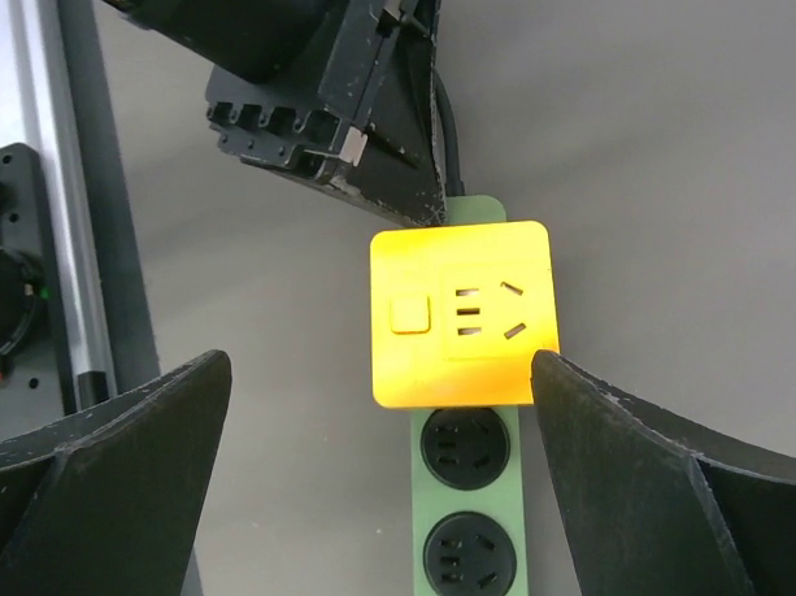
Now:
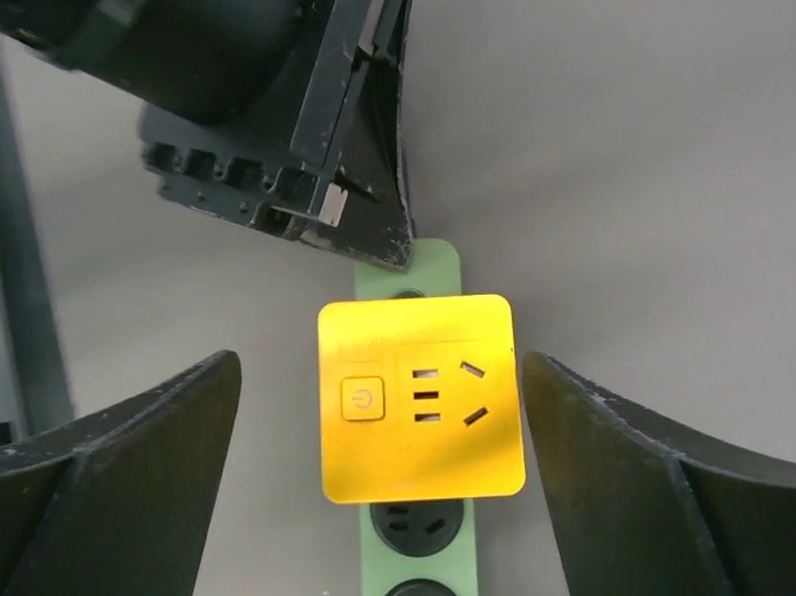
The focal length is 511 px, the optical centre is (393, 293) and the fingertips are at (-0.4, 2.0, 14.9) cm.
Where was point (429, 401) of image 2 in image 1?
[470, 316]
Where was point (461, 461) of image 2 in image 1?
[502, 371]
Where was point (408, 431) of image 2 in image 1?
[451, 343]
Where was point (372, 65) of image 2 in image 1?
[402, 31]
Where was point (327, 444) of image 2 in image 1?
[377, 354]
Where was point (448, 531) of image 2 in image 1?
[496, 466]
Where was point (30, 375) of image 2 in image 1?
[120, 334]
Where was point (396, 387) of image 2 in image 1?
[441, 304]
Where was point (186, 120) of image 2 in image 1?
[240, 78]
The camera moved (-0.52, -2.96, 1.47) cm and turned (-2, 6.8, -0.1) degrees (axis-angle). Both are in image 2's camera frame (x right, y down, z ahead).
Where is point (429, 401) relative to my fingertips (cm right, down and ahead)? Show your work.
Same point in image 1: (470, 316)
Lens distortion: small
Without the rotation = (470, 316) rotated by (2, -6.8, 0.1) degrees = (409, 298)
Shift in y = 298 - 401 = -103 px
Pixels from centre = 298 - 293 = 5 px
Depth = (focal length × move down - pixels from centre × move ahead) / shift = (511 × (-2.96) - 5 × 1.47) / (-103) = (-1512.56 - 7.35) / (-103) = -1519.91 / (-103) = 14.8 cm
Right of the camera = (x - centre x) × depth / focal length = (429 - 393) × 14.8 / 511 = 1.0 cm
Down from the camera = (y - centre y) × depth / focal length = (401 - 293) × 14.8 / 511 = 3.1 cm
From the fingertips = (right, down, depth) - fingertips = (1.0, 3.1, 14.8) - (-0.4, 2.0, 14.9) = (1.4, 1.1, -0.1) cm
If I closed now, would that point be between the fingertips? yes
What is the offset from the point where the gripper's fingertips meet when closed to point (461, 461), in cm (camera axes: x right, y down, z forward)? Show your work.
Same point in image 1: (502, 371)
Lens distortion: small
Without the rotation = (502, 371) rotated by (2, -6.8, 0.1) degrees = (439, 352)
Shift in y = 352 - 461 = -109 px
Pixels from centre = 352 - 293 = 59 px
Depth = (focal length × move down - pixels from centre × move ahead) / shift = (511 × (-2.96) - 59 × 1.47) / (-109) = (-1512.56 - 86.73) / (-109) = -1599.29 / (-109) = 14.7 cm
Right of the camera = (x - centre x) × depth / focal length = (461 - 393) × 14.7 / 511 = 2.0 cm
Down from the camera = (y - centre y) × depth / focal length = (461 - 293) × 14.7 / 511 = 4.8 cm
From the fingertips = (right, down, depth) - fingertips = (2.0, 4.8, 14.7) - (-0.4, 2.0, 14.9) = (2.4, 2.8, -0.2) cm
If I closed now, would that point be between the fingertips? maybe
